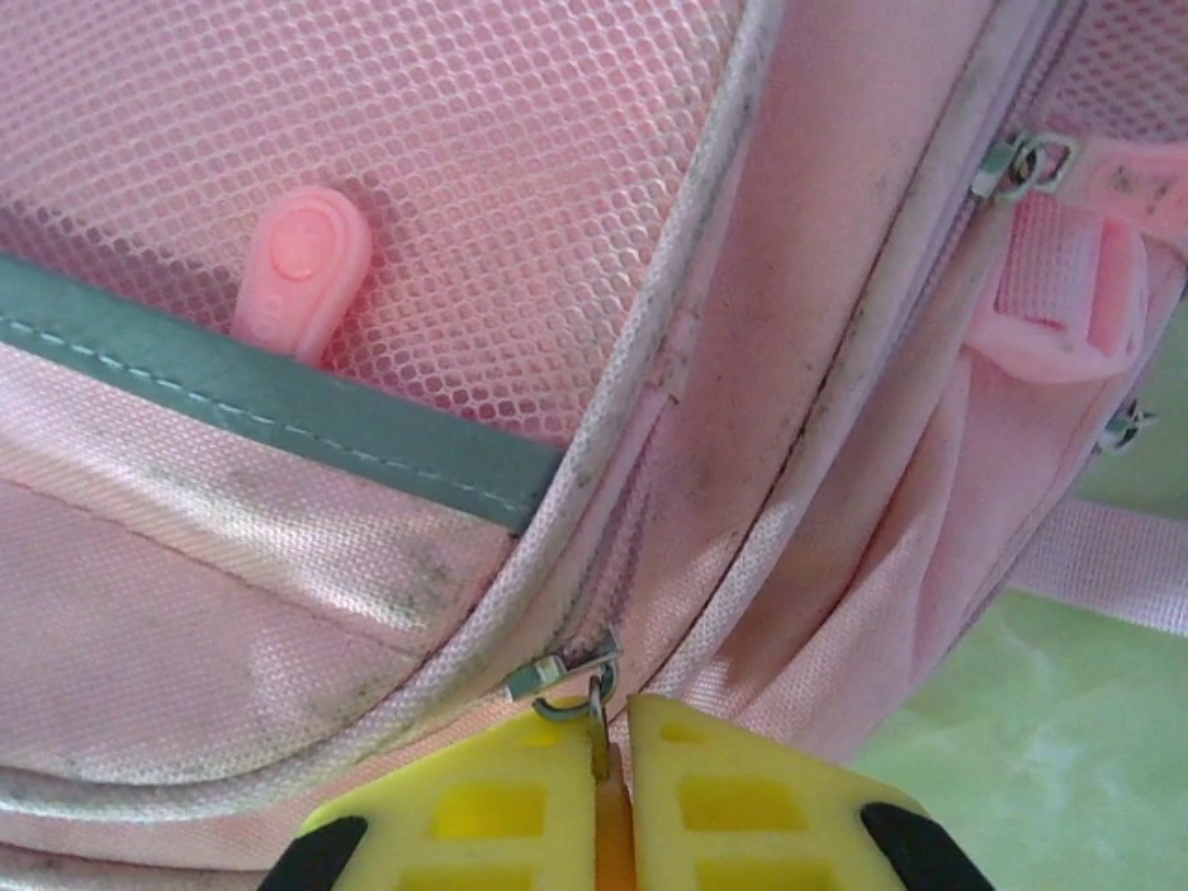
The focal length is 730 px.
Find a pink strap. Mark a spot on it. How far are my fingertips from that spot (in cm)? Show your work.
Where the fingertips would meet: at (612, 729), depth ≈ 9.3 cm
Pink strap: at (1114, 559), depth ≈ 17.3 cm
Forward = object depth - fingertip depth = 17.3 - 9.3 = 8.0 cm
Right of the fingertips ≈ 12.3 cm
Down from the fingertips ≈ -0.9 cm
Total distance = sqrt(forward^2 + right^2 + down^2) = sqrt(8.0^2 + 12.3^2 + (-0.9)^2) = 14.7 cm
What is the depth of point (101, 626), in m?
0.088
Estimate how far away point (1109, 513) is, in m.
0.174
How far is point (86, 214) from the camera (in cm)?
10.2
